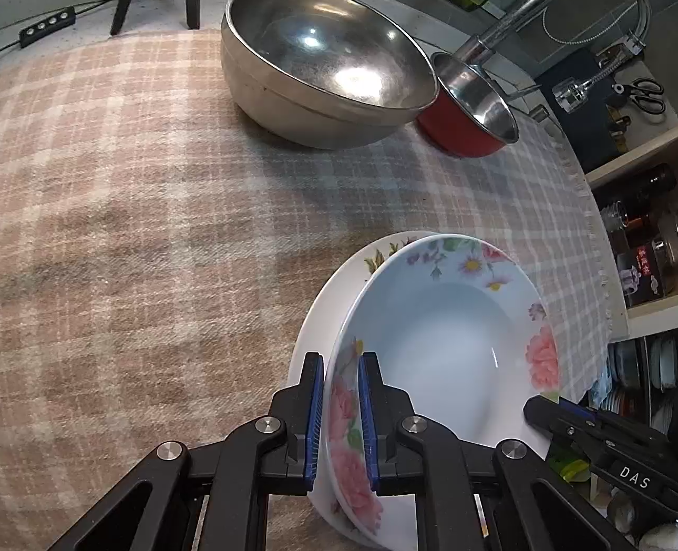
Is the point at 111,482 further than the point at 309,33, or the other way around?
the point at 309,33

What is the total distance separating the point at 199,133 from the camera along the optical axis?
17.6cm

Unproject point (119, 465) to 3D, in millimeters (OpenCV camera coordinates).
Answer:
(-109, 93, 112)

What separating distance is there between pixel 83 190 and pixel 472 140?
28.5cm

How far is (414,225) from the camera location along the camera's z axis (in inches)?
9.12

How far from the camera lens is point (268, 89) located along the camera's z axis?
138mm

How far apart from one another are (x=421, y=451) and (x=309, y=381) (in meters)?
0.044

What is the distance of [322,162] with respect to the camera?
0.210 meters

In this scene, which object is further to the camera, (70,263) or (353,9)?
(353,9)

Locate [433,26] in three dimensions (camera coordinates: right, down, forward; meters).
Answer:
(0.150, -0.402, 0.390)

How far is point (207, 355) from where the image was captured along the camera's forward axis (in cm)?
15.0

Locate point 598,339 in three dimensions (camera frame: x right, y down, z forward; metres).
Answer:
(0.406, 0.099, 0.379)

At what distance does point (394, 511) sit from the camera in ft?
0.399

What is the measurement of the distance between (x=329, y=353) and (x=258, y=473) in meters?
0.071

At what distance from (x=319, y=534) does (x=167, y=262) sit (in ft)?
0.580

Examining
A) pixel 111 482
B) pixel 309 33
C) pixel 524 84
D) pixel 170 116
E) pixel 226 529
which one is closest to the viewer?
pixel 226 529

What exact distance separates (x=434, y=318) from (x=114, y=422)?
0.599ft

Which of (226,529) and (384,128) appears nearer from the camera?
(226,529)

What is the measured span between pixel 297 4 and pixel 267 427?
25.7 centimetres

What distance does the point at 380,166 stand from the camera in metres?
0.231

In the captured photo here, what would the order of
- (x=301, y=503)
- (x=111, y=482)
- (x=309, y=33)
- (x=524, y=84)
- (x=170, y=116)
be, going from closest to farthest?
(x=111, y=482) < (x=301, y=503) < (x=170, y=116) < (x=309, y=33) < (x=524, y=84)

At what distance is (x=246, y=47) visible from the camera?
4.73 inches

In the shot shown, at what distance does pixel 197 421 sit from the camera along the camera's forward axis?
5.44 inches
